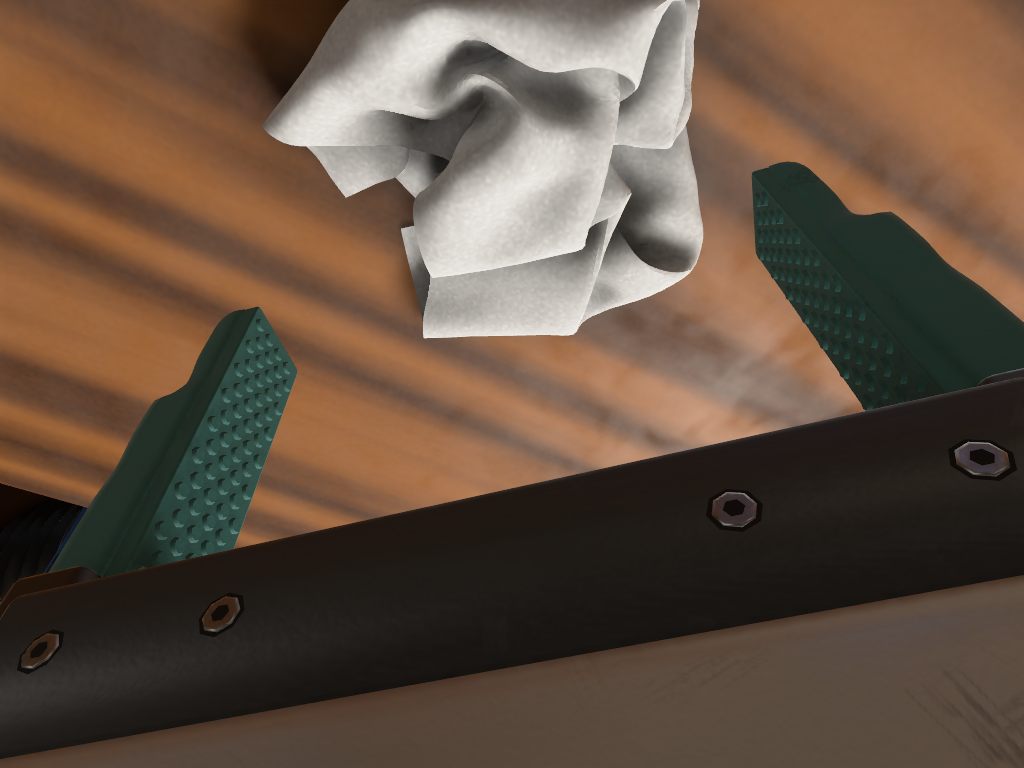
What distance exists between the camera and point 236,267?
27.2cm

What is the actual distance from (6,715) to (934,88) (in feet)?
0.989

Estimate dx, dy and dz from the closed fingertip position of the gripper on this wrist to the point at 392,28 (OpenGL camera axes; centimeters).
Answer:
(-3.1, 7.4, -3.2)

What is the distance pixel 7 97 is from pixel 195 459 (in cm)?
19.8

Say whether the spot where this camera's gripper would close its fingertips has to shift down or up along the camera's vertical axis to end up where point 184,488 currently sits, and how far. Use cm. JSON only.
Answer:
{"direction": "down", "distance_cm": 4.1}

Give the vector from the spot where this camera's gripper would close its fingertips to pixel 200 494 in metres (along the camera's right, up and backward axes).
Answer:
(-0.052, -0.043, 0.035)

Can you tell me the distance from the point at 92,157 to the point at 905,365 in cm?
26.9

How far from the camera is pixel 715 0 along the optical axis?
8.66 inches

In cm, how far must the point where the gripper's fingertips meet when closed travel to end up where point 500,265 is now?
8.3

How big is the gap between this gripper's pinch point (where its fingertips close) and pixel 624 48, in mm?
82

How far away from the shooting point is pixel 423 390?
0.316 metres

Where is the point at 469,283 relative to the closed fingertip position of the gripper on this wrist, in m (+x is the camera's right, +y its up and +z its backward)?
(-0.015, 0.016, -0.111)

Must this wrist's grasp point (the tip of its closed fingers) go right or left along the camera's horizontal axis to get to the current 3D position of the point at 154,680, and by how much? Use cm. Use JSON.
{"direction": "left", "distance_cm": 3.2}

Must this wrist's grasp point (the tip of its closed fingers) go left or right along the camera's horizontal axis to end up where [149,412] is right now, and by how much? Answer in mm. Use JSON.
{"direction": "left", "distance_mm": 67}

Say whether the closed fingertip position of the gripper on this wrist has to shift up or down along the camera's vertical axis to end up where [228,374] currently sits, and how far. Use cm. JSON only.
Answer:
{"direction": "down", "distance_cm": 2.2}

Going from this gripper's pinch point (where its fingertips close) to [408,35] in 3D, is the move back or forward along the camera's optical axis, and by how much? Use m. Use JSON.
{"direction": "forward", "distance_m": 0.032}

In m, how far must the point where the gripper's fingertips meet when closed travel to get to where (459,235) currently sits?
0.071

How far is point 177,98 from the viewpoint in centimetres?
23.1

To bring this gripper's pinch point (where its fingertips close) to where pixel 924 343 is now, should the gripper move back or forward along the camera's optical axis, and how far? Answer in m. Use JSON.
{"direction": "back", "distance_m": 0.064}

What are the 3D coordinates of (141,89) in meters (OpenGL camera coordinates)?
(-0.128, 0.101, -0.229)
